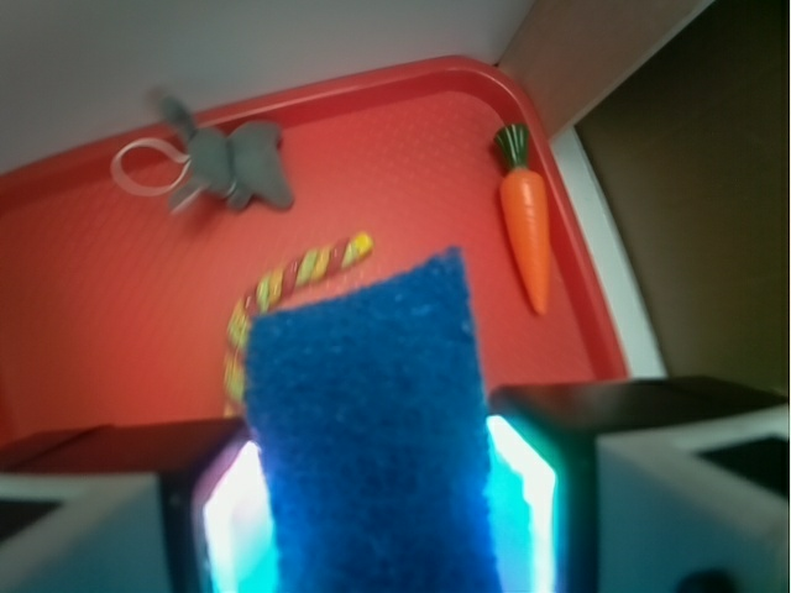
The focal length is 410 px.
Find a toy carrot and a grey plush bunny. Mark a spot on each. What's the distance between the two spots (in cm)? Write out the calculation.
Toy carrot: at (523, 194), depth: about 26.3 cm
Grey plush bunny: at (237, 167), depth: about 24.3 cm
Gap in the image plane: about 18.0 cm
Depth gap = 26.3 - 24.3 = 2.0 cm
Total distance = sqrt(gap in the image plane^2 + depth gap^2) = sqrt(18.0^2 + 2.0^2) = 18.1 cm
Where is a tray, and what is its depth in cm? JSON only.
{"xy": [119, 289], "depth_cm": 25.3}
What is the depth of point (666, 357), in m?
0.293
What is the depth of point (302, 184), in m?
0.272
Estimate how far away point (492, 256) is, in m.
0.280
